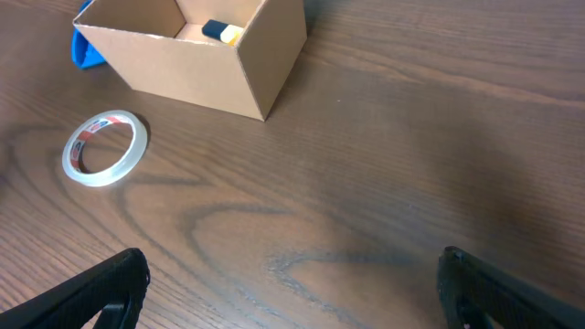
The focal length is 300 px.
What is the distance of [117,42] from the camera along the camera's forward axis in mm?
289

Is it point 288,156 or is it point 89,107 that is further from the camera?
point 89,107

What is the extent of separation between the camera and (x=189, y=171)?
0.306 metres

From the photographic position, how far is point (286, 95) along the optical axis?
0.333 meters

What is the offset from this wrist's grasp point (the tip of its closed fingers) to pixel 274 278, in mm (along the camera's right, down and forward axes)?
(-12, 60, 149)

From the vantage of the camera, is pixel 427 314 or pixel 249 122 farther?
pixel 249 122

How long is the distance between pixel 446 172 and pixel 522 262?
0.086 m

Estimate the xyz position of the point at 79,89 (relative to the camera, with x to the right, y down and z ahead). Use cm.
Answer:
(-28.2, -10.0, 39.5)

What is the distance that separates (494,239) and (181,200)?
0.276m

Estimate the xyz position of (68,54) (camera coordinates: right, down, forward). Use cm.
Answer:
(-33.0, -16.2, 43.6)

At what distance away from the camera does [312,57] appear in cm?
35.5

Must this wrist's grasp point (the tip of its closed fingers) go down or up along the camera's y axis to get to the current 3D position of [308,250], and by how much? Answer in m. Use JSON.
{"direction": "down", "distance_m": 0.039}

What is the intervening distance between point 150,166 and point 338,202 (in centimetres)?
20.2

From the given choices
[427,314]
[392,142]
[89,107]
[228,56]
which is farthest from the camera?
[89,107]

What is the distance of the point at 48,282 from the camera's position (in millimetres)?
274

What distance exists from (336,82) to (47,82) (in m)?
0.403

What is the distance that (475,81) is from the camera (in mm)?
302

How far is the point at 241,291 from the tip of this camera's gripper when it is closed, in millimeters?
169

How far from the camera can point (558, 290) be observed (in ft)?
0.687

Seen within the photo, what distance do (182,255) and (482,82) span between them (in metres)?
0.338

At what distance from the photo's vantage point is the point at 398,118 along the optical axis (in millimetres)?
296

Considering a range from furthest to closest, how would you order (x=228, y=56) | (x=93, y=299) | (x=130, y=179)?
(x=130, y=179) > (x=228, y=56) > (x=93, y=299)

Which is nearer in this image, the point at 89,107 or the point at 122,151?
the point at 122,151

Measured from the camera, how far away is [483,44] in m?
0.323

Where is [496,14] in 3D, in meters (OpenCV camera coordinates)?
(0.241, -0.173, 0.341)

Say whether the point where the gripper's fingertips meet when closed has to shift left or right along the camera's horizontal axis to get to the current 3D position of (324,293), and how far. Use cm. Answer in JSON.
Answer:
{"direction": "right", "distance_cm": 2.8}

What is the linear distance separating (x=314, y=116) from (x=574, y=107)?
241 millimetres
